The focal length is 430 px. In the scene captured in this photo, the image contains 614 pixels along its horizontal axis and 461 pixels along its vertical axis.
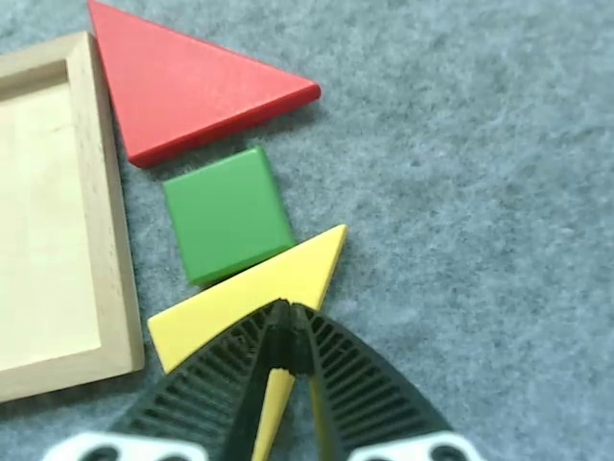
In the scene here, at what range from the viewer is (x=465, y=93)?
5.69 inches

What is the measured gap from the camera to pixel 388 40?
15.1 centimetres

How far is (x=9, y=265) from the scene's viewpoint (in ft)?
0.495

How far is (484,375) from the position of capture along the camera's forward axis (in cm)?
12.9

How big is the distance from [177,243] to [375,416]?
0.306 feet

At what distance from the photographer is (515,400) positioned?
12.7 centimetres

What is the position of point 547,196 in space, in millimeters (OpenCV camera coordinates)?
(72, -11, 136)

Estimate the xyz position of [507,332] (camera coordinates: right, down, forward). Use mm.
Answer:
(57, 31, 131)

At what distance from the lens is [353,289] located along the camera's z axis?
0.138m

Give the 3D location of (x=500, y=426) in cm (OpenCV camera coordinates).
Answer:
(5.3, 5.7, 12.6)

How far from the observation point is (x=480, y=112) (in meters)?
0.143

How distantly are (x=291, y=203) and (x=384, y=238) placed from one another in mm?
33

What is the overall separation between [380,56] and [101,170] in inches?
4.06

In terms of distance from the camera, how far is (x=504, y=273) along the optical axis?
0.440ft

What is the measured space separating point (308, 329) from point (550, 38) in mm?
125

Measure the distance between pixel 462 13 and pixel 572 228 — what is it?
81 millimetres

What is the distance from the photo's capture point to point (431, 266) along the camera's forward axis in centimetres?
13.7
